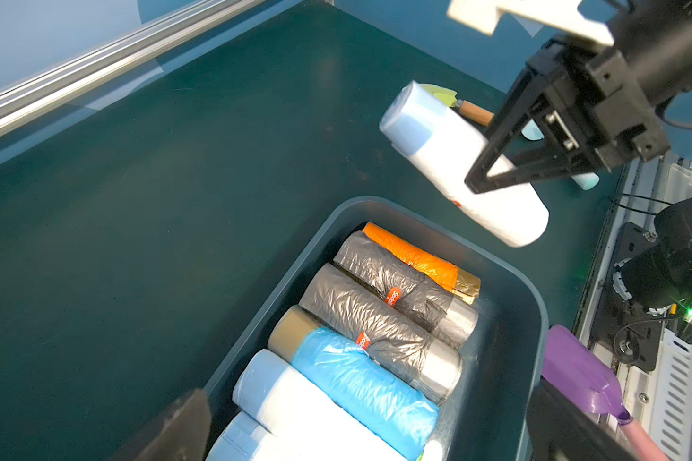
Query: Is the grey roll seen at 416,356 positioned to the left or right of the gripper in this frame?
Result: right
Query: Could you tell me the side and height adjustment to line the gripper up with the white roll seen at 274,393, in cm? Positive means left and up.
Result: 7.1, -14.5
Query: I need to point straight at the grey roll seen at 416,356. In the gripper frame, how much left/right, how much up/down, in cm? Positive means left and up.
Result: -4.4, -13.6
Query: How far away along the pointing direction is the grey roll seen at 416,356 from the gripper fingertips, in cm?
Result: 12.8
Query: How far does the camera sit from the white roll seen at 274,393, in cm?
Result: 25.2
